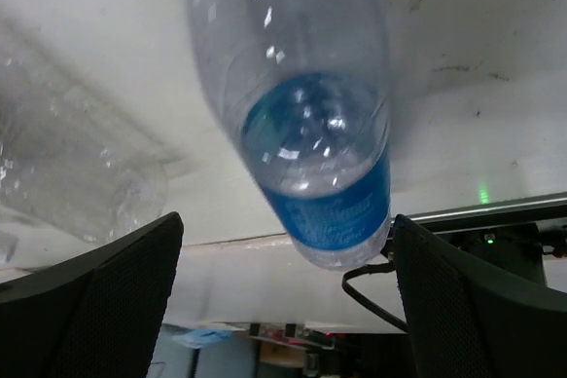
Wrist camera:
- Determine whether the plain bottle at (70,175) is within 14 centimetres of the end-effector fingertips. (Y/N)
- N
